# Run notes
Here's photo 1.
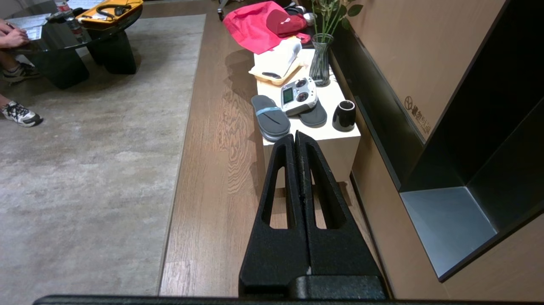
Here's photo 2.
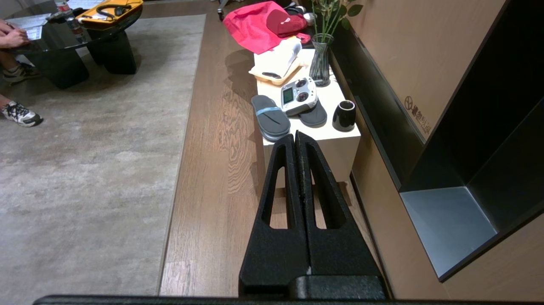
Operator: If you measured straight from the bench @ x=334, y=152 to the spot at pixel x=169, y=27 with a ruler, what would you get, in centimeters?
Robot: roughly 238.6cm
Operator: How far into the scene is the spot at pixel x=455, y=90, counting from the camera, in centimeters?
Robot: roughly 68.1cm
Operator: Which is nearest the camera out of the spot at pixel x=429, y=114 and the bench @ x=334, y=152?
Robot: the spot at pixel x=429, y=114
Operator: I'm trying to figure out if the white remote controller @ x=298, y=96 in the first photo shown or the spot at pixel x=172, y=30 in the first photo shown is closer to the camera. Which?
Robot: the white remote controller @ x=298, y=96 in the first photo shown
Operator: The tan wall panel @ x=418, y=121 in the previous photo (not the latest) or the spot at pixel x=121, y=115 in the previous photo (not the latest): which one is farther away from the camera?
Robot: the spot at pixel x=121, y=115 in the previous photo (not the latest)
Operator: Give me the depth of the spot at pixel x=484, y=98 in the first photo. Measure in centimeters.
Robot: roughly 71.3cm
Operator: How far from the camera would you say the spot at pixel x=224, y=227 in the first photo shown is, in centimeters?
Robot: roughly 124.8cm
